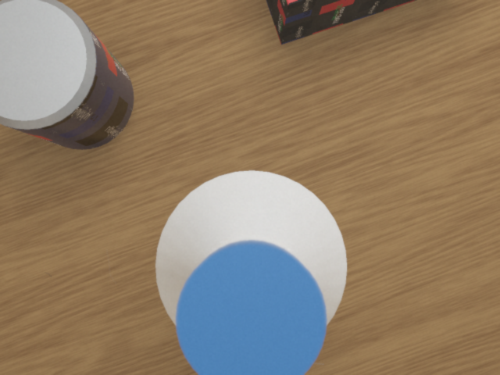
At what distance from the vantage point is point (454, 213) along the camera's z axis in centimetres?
41.6

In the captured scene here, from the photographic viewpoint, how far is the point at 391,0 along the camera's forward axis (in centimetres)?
40.1

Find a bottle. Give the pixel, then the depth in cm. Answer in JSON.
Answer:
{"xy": [251, 283], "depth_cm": 11.5}

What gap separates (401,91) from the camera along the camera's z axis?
42.0cm

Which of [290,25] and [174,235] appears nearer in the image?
[174,235]

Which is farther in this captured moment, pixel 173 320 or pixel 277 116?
pixel 277 116

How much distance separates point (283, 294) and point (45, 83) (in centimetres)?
23.9

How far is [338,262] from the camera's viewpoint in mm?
219

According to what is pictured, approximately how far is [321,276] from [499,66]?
29.8cm

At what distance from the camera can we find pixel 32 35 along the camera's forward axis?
12.25 inches

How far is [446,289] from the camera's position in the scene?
1.358 feet

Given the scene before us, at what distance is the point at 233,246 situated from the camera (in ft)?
0.38

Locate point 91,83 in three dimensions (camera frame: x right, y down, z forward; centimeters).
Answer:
(-8.6, -5.6, 31.4)

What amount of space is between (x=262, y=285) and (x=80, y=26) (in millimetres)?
243

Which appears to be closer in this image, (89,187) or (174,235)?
(174,235)

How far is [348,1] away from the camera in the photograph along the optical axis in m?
0.37

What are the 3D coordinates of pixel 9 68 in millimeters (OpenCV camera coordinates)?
(-129, -64, 310)
